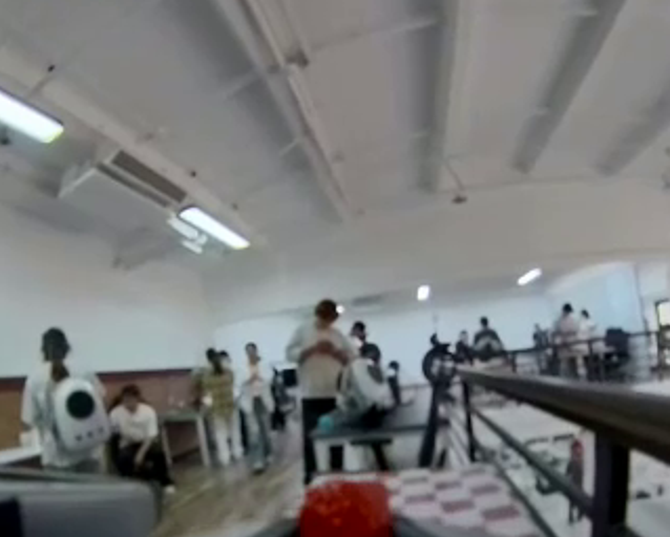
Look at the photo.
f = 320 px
Question: Does the point at (250, 168) or the strawberry at (345, 529) sit farther from the camera? Tell me briefly.
Answer: The point at (250, 168), by depth.

Question: At what distance from the camera does the point at (576, 166) appear (centimeters)? Answer in a sentence.
Answer: Its depth is about 427 centimetres.

Question: distance camera the point at (633, 372)
Measure in centimeters. Tell me briefly.
Answer: Close to 417 centimetres.

Question: What's the distance to the point at (561, 200) from the camera position (centimeters)? Answer in a sentence.
Answer: The depth is 431 centimetres.

Question: What's the camera's distance to the point at (213, 395) (centimeters)? Tell me briefly.
Answer: Close to 388 centimetres.

